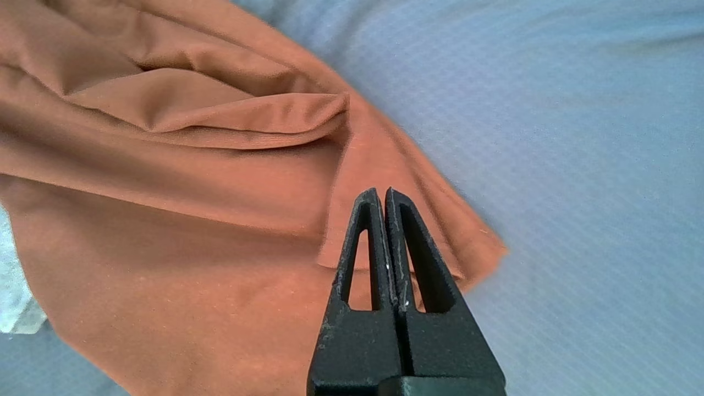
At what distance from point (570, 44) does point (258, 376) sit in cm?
31.0

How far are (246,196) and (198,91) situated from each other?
0.078 metres

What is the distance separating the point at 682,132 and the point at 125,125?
1.216 ft

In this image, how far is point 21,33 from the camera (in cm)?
23.8

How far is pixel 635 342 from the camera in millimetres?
243

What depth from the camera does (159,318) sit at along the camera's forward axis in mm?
234

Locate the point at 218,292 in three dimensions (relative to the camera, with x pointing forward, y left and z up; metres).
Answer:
(0.234, 0.090, -0.062)

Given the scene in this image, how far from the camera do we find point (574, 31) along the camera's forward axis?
9.39 inches

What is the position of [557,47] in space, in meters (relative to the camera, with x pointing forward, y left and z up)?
(0.240, -0.140, 0.104)

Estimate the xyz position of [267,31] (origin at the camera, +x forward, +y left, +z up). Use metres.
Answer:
(0.249, 0.061, 0.119)

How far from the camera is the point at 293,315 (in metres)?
0.239

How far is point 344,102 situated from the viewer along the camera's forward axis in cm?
23.2

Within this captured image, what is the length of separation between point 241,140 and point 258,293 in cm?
10.3

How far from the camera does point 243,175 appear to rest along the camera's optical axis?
0.244 metres

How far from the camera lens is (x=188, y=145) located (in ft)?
0.779

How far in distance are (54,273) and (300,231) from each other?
0.167 m

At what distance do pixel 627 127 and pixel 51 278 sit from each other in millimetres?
401

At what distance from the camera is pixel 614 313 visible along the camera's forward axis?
0.800 feet
